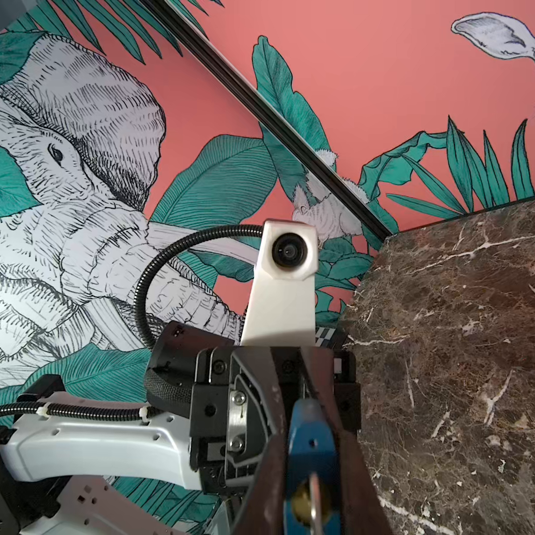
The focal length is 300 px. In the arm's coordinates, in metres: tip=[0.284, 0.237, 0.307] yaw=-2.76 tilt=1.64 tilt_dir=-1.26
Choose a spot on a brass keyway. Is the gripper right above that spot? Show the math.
Brass keyway: pixel (302, 504)
Spot straight below the gripper: below the image
Offset right in the image ≈ 0.010 m
Offset up in the image ≈ -0.024 m (measured parallel to the ground, though from here the point appears above the landing spot)
Image right, in the arm's axes = (cos(yaw), sin(yaw)) = (cos(-2.76), sin(-2.76)) = (-0.928, -0.372)
Image up, in the arm's axes = (-sin(yaw), cos(yaw)) = (0.372, -0.928)
Move = offset right × image right + offset up × image up = 0.010 × (-0.928, -0.372) + (-0.024) × (0.372, -0.928) = (-0.018, 0.019) m
Goal = tip + move = (0.284, 0.237) + (-0.018, 0.019) = (0.266, 0.256) m
Length of the move = √((-0.018)² + 0.019²) = 0.026 m
Lined up (within 0.02 m)? 0.026 ≥ 0.02, so no
